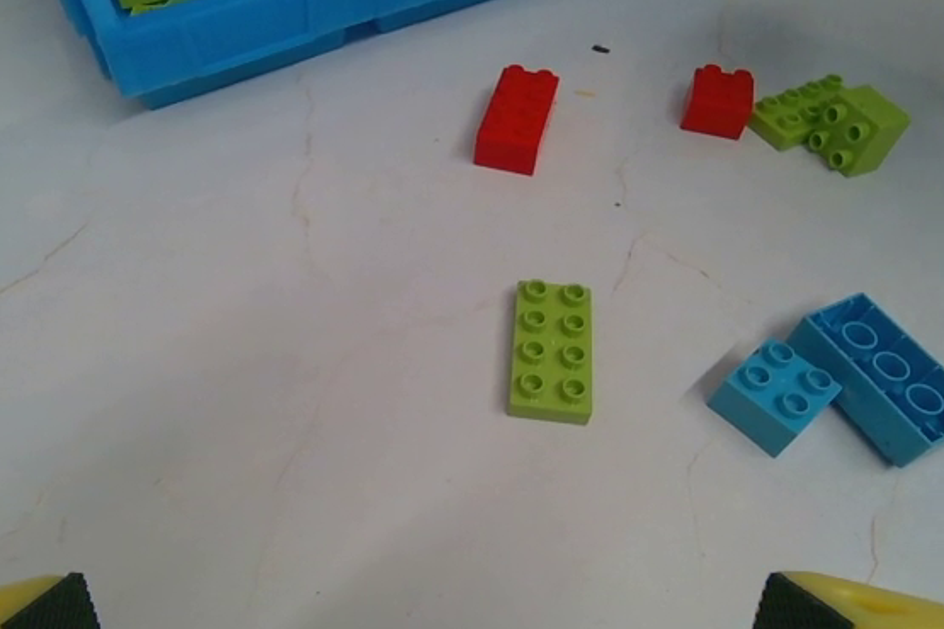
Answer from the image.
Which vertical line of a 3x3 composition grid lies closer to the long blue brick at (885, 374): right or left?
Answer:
right
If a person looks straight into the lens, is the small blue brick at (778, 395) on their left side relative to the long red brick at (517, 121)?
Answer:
yes
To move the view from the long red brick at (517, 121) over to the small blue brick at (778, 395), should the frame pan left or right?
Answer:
right
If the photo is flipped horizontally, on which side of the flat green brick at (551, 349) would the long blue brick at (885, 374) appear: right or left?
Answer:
left
